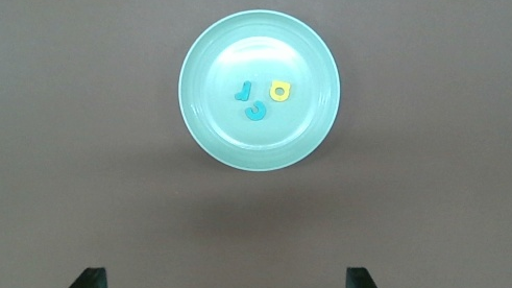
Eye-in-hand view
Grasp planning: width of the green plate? The green plate: about 197mm.
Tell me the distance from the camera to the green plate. I'd say 514mm.
